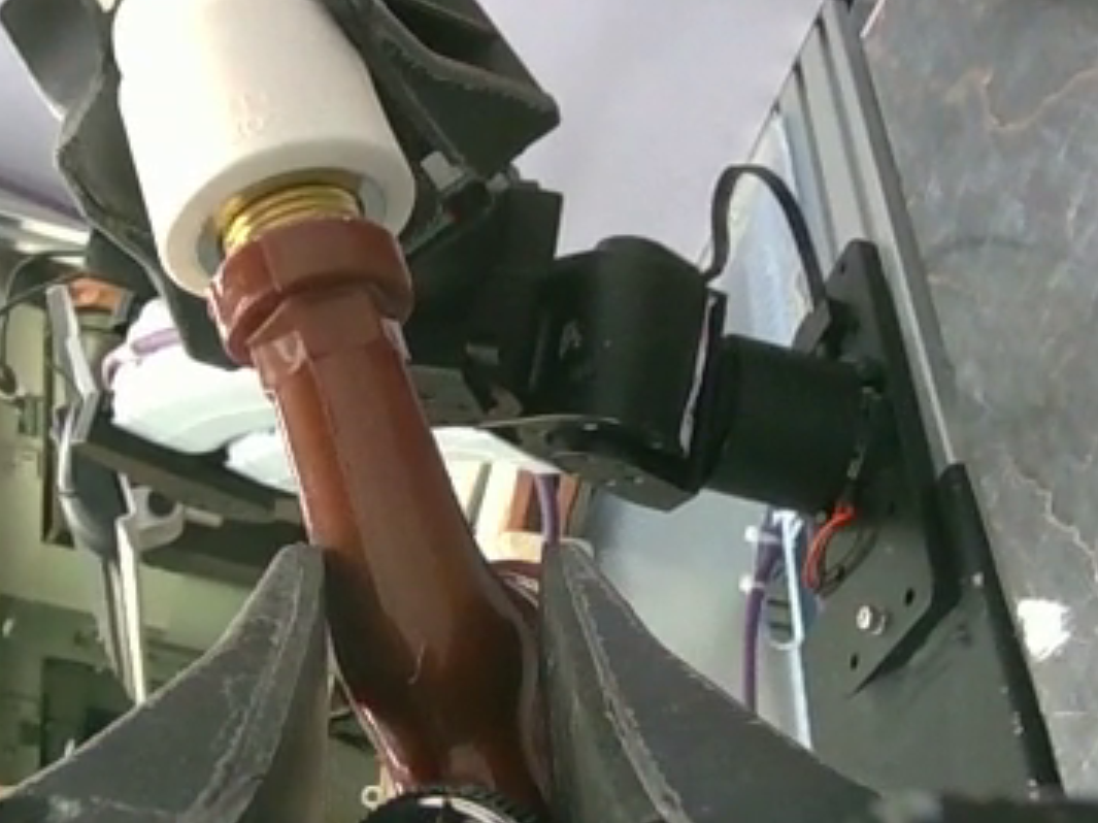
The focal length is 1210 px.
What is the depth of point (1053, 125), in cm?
40.4
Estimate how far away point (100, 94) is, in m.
0.212
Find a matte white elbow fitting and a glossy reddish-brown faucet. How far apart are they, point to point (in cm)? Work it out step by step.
Matte white elbow fitting: at (242, 97), depth ≈ 16.6 cm
Glossy reddish-brown faucet: at (310, 298), depth ≈ 15.4 cm
Difference in the image plane ≈ 3.1 cm
Depth difference = 16.6 − 15.4 = 1.2 cm
Total distance = √(difference in the image plane² + depth difference²) = √(3.1² + 1.2²) = 3.3 cm
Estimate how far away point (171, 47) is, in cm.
17.8
